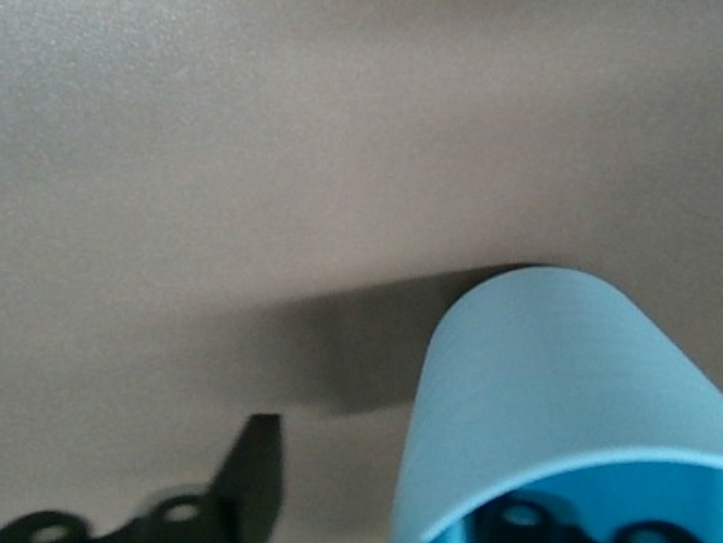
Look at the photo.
Measure the straight-line distance from the blue cup at (x=595, y=370) to the point at (x=447, y=394).
Answer: 0.028 m.
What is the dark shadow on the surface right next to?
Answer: The shadow is right next to the blue cup, on its left side.
Quick one: the point at (x=630, y=89) nearer the lens than the blue cup at (x=595, y=370)?
Answer: Nope.
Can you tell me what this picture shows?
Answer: It shows a light blue cup on a plain greyish-brown surface, with black gripper parts at the bottom edge.
Depth estimate for the point at (x=447, y=394), please.
Answer: 0.131 m.
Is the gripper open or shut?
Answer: The gripper is open, with its black fingers apart.
Find the distance between the point at (x=173, y=173) and the camera.
Answer: 0.167 m.
